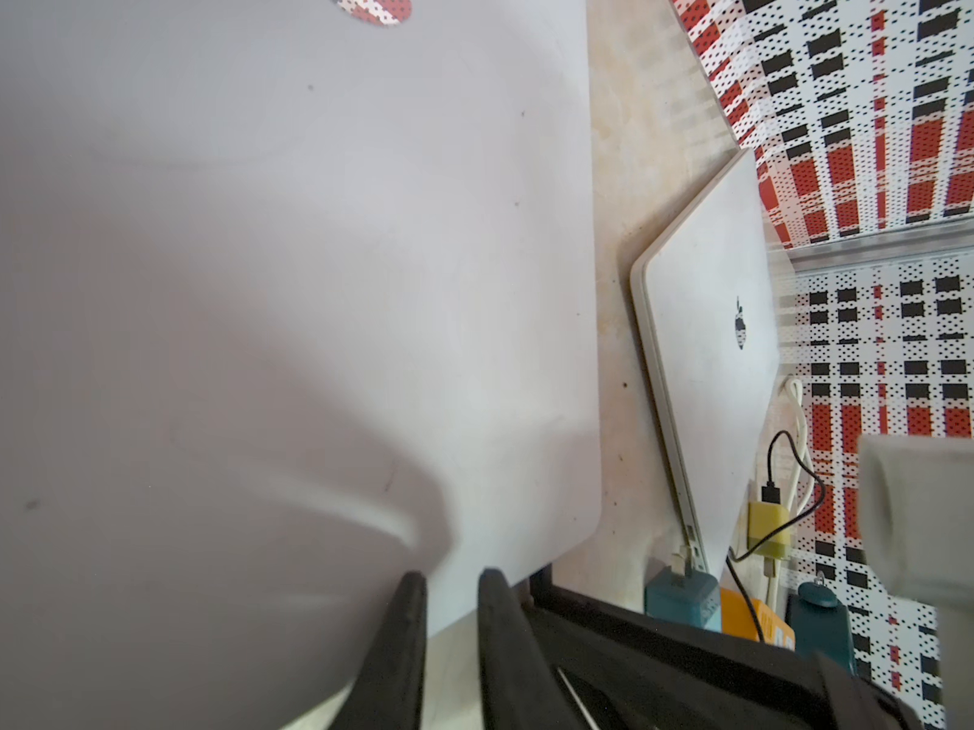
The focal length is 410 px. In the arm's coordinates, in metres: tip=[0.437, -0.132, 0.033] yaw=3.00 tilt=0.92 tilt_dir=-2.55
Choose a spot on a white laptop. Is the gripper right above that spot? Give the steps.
White laptop: pixel (699, 280)
Where the gripper would land: (430, 585)
Gap right in the image ≈ 0.219 m
Gap up in the image ≈ 0.111 m
Image right, in the arm's axes = (cos(yaw), sin(yaw)) = (cos(3.00), sin(3.00)) = (-0.990, 0.141)
Image up, in the arm's axes = (-sin(yaw), cos(yaw)) = (-0.141, -0.990)
Move = gap right × image right + gap up × image up = 0.219 × (-0.990, 0.141) + 0.111 × (-0.141, -0.990) = (-0.232, -0.079) m
New position = tip + move = (0.437, -0.132) + (-0.232, -0.079) = (0.205, -0.211) m
Length of the move = √((-0.232)² + (-0.079)²) = 0.245 m
Lined up (within 0.02 m)? 0.245 ≥ 0.02, so no
